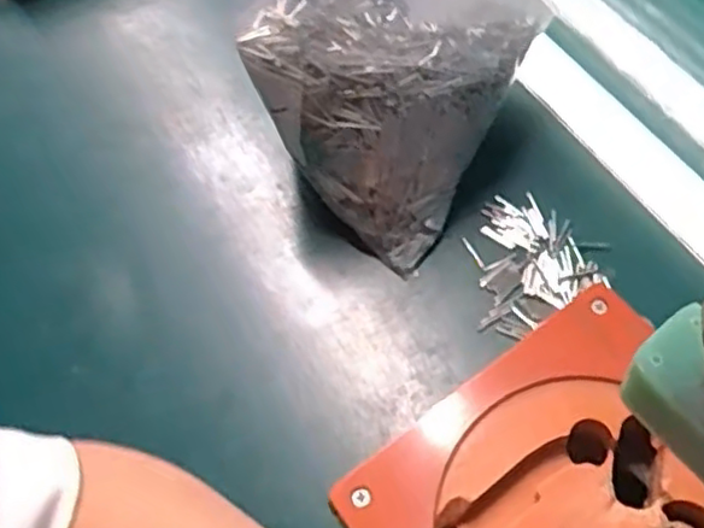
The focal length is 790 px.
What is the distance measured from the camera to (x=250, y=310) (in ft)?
1.395

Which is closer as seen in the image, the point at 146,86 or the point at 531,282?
the point at 531,282

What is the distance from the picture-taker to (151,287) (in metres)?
0.445

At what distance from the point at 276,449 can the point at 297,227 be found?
0.123m

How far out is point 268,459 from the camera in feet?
1.283

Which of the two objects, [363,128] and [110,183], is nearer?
[363,128]

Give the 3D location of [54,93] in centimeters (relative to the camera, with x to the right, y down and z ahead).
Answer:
(-18.4, -11.0, 53.7)

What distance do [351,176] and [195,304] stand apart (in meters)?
0.104

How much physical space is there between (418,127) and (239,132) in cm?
13.6

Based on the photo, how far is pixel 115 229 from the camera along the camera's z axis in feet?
1.547

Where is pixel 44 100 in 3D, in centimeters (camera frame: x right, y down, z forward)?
(-19.0, -10.5, 53.5)

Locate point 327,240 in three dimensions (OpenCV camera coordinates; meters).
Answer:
(-0.012, -0.014, 0.448)

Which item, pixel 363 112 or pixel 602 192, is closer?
pixel 363 112

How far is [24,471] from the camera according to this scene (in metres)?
0.280

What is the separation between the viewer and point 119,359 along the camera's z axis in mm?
422

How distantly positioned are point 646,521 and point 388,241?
7.82 inches

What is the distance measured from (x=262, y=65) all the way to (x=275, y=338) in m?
0.137

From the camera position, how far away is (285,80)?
1.300 ft

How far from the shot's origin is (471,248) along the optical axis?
43.1 cm

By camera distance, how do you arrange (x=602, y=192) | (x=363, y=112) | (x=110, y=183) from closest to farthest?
(x=363, y=112) → (x=602, y=192) → (x=110, y=183)

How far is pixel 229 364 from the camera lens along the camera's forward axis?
41.4 cm

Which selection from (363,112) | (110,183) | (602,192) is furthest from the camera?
(110,183)

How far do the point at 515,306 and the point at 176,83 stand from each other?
0.874ft
